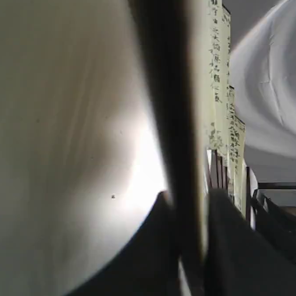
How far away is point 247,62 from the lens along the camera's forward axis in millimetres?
1824

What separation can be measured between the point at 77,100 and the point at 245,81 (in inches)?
71.33

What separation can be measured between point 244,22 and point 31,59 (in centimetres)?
148.8

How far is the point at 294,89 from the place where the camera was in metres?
2.006

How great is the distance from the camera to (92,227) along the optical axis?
29.8 centimetres

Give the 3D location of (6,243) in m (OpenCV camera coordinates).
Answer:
(-0.069, 0.047, 0.208)

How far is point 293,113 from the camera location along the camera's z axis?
88.43 inches

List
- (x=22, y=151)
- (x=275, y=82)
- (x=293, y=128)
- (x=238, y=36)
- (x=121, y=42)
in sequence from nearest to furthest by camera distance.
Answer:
(x=22, y=151)
(x=121, y=42)
(x=238, y=36)
(x=275, y=82)
(x=293, y=128)

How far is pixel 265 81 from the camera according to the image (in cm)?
196.6

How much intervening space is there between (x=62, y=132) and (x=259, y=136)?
2398 mm

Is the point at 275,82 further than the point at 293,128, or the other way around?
the point at 293,128

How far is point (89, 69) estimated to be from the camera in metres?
0.294

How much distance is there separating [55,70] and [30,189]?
7.5cm

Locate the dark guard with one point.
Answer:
(171, 99)

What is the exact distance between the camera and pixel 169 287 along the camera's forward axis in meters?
0.069

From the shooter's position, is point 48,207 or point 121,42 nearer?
point 48,207

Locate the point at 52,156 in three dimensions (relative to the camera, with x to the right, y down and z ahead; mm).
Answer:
(-57, 5, 248)

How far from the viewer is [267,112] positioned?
225.9 cm
